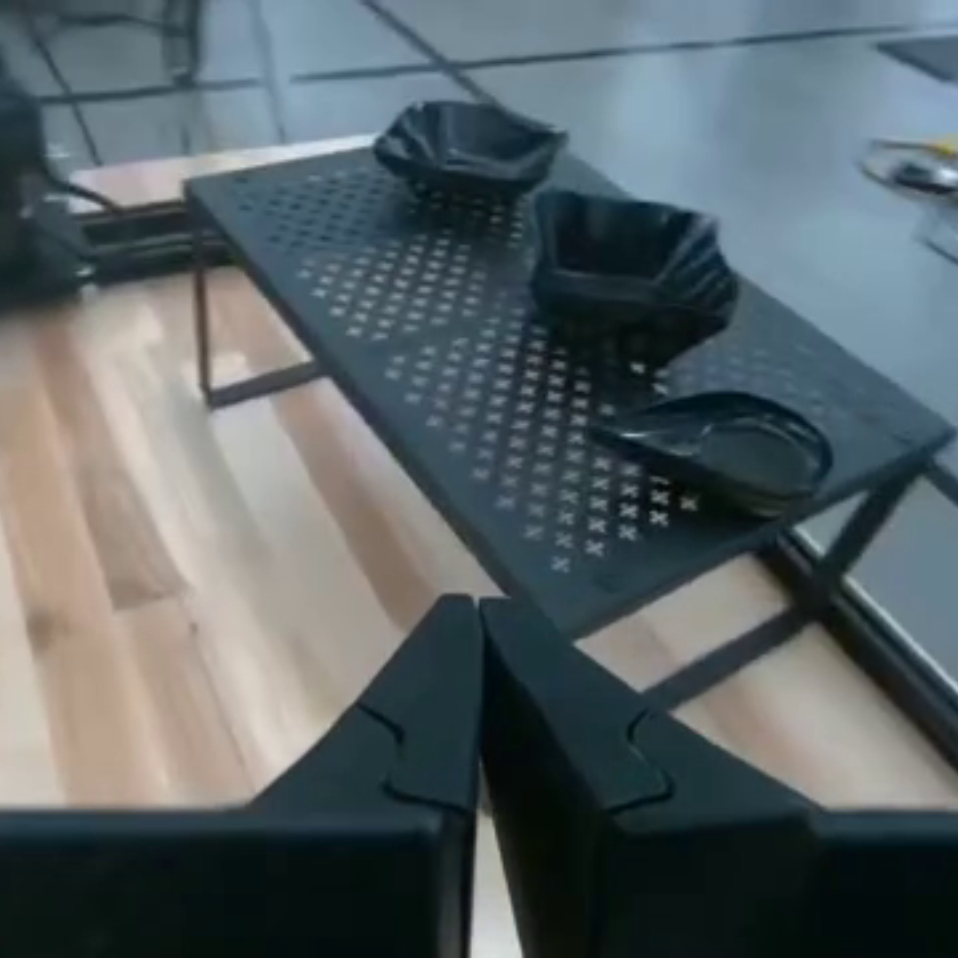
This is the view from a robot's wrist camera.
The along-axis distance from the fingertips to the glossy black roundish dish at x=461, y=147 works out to 421 mm.
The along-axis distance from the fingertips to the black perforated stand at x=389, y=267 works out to 343 mm.
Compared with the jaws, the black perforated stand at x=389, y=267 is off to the left.
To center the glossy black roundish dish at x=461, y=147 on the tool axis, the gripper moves 23 mm right and 60 mm up.
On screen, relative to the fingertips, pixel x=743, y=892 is lower.
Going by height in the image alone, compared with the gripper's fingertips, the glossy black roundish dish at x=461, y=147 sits higher.
